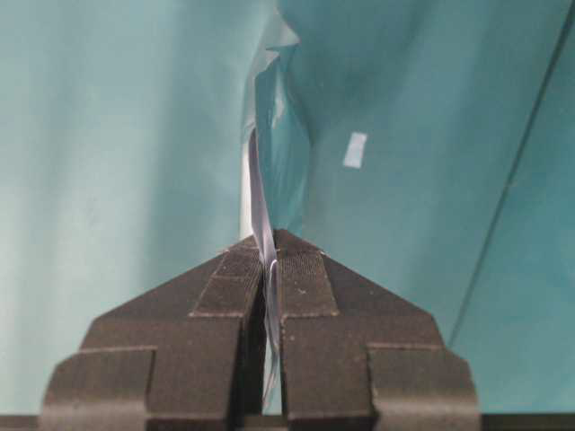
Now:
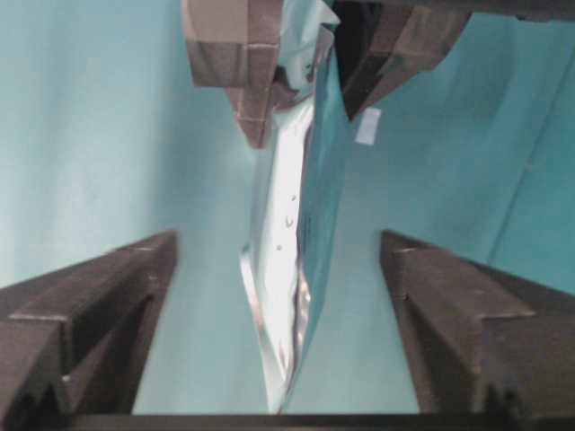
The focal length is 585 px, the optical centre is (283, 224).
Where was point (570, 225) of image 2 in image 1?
[551, 241]
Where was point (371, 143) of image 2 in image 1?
[359, 166]
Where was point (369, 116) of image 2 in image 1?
[356, 140]
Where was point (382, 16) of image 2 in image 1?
moved
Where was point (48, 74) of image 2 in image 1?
[53, 105]
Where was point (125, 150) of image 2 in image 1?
[125, 176]
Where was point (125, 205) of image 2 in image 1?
[125, 228]
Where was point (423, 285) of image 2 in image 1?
on the gripper
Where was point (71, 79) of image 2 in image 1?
[74, 110]
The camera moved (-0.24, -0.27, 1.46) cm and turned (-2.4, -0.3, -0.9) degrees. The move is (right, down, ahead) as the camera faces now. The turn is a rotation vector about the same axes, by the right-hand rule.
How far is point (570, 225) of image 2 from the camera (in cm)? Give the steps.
Same point in image 1: (551, 241)
Lens distortion: small
Without the rotation = (551, 241) rotated by (2.4, 0.3, 0.9) degrees = (554, 221)
Disparity in x = 554 - 570 = -16 px
Pixels from centre = 554 - 283 = 271 px
Depth = (focal length * move right - pixels from centre * move ahead) / disparity = (585 * (-0.24) - 271 * 1.46) / (-16) = (-140.4 - 395.66) / (-16) = -536.06 / (-16) = 33.5 cm
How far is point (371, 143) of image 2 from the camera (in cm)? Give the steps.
Same point in image 1: (359, 166)
Lens distortion: small
Without the rotation = (359, 166) rotated by (2.4, 0.3, 0.9) degrees = (364, 142)
Disparity in x = 364 - 371 = -7 px, too small to triangulate
Depth ~ 29.7 cm
